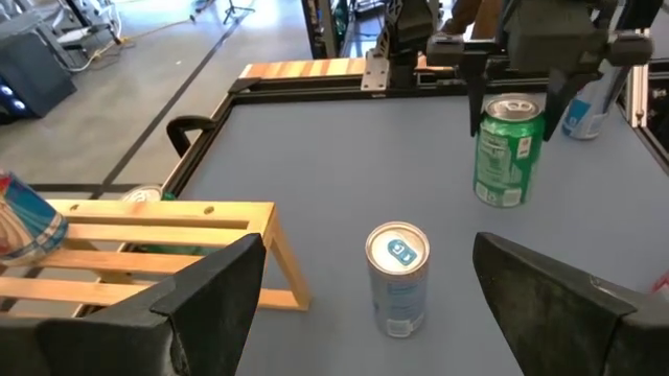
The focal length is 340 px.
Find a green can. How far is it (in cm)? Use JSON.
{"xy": [509, 136], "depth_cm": 34.3}
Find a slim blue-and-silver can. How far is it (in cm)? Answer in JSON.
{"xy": [398, 244], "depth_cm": 28.6}
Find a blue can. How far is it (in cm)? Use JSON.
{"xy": [33, 225], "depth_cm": 26.4}
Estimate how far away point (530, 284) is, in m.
0.079
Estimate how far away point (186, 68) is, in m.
3.129
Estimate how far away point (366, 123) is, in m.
0.654
